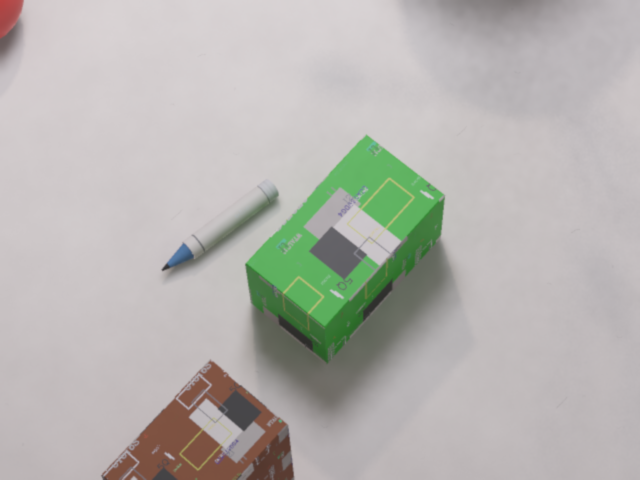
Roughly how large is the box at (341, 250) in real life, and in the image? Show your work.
Physical size ≈ 14.1 cm
Edge pixels: (277, 323), (414, 171)
Size in the image = sqrt((414 - 277)^2 + (323 - 171)^2) = 205 px
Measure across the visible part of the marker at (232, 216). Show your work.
Physical size ≈ 9.8 cm
Edge pixels: (162, 270), (274, 185)
Size in the image = sqrt((274 - 162)^2 + (270 - 185)^2) = 141 px
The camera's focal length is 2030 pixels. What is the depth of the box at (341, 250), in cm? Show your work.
Depth = focal length * physical size / size in the image = 2030 * 14.1 / 205 = 139.6 cm
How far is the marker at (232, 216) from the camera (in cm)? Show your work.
Depth = focal length * physical size / size in the image = 2030 * 9.8 / 141 = 141.1 cm
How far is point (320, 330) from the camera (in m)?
1.33
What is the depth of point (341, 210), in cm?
134.4
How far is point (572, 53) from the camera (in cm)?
147.0
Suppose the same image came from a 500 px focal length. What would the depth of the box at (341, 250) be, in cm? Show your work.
Depth = focal length * physical size / size in the image = 500 * 14.1 / 205 = 34.4 cm
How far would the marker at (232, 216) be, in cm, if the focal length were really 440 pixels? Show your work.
Depth = focal length * physical size / size in the image = 440 * 9.8 / 141 = 30.6 cm
